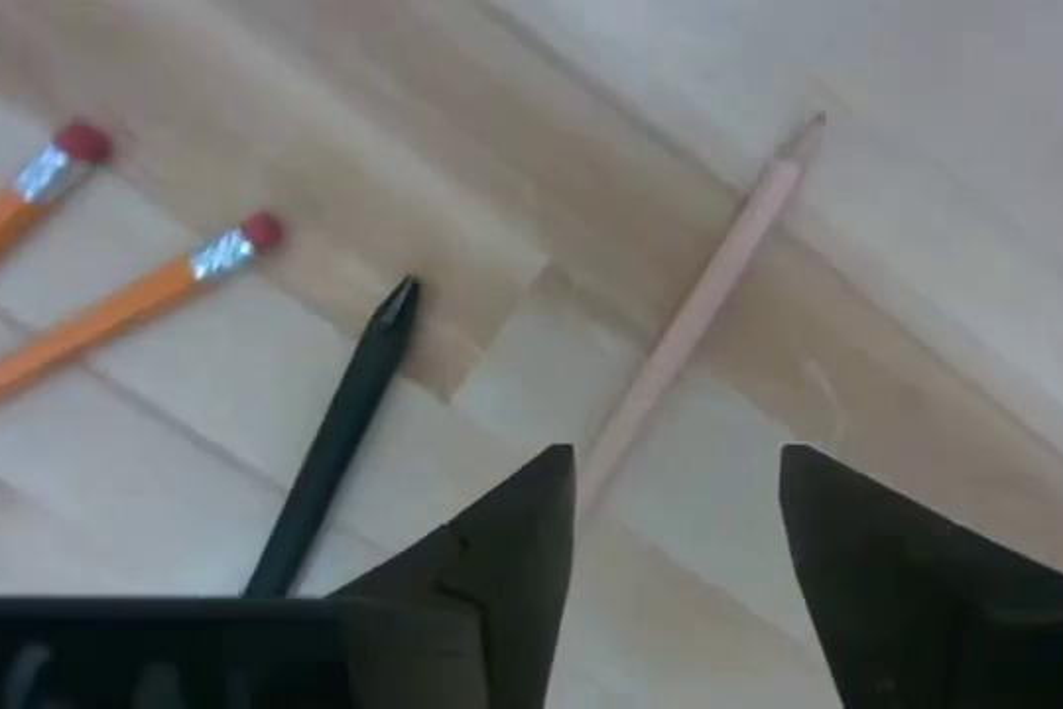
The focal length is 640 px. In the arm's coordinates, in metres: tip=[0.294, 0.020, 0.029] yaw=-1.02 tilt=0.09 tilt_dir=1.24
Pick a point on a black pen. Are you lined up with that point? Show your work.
Black pen: at (386, 335)
Where the gripper would land: (672, 382)
Offset right in the image ≈ -0.065 m
Offset up in the image ≈ 0.013 m
Image right, in the arm's axes = (cos(yaw), sin(yaw)) = (cos(-1.02), sin(-1.02)) = (0.523, -0.852)
Image up, in the arm's axes = (-sin(yaw), cos(yaw)) = (0.852, 0.523)
Move = offset right × image right + offset up × image up = -0.065 × (0.523, -0.852) + 0.013 × (0.852, 0.523) = (-0.023, 0.062) m
New position = tip + move = (0.294, 0.020) + (-0.023, 0.062) = (0.271, 0.082) m
Distance to move = √((-0.023)² + 0.062²) = 0.066 m
Lined up (within 0.02 m)? 0.066 ≥ 0.02, so no
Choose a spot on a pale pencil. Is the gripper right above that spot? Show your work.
Pale pencil: at (780, 178)
Where the gripper would land: (672, 382)
Offset right in the image ≈ 0.023 m
Offset up in the image ≈ 0.047 m
Image right, in the arm's axes = (cos(yaw), sin(yaw)) = (cos(-1.02), sin(-1.02)) = (0.523, -0.852)
Image up, in the arm's axes = (-sin(yaw), cos(yaw)) = (0.852, 0.523)
Move = offset right × image right + offset up × image up = 0.023 × (0.523, -0.852) + 0.047 × (0.852, 0.523) = (0.052, 0.005) m
New position = tip + move = (0.294, 0.020) + (0.052, 0.005) = (0.346, 0.025) m
Distance to move = √(0.052² + 0.005²) = 0.052 m
Lined up (within 0.02 m)? 0.052 ≥ 0.02, so no
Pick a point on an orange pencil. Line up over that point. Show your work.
Orange pencil: at (186, 276)
Where the gripper would land: (672, 382)
Offset right in the image ≈ -0.111 m
Offset up in the image ≈ 0.026 m
Image right, in the arm's axes = (cos(yaw), sin(yaw)) = (cos(-1.02), sin(-1.02)) = (0.523, -0.852)
Image up, in the arm's axes = (-sin(yaw), cos(yaw)) = (0.852, 0.523)
Move = offset right × image right + offset up × image up = -0.111 × (0.523, -0.852) + 0.026 × (0.852, 0.523) = (-0.036, 0.108) m
New position = tip + move = (0.294, 0.020) + (-0.036, 0.108) = (0.258, 0.128) m
Distance to move = √((-0.036)² + 0.108²) = 0.114 m
Lined up before the move (within 0.02 m)? 0.114 ≥ 0.02, so no
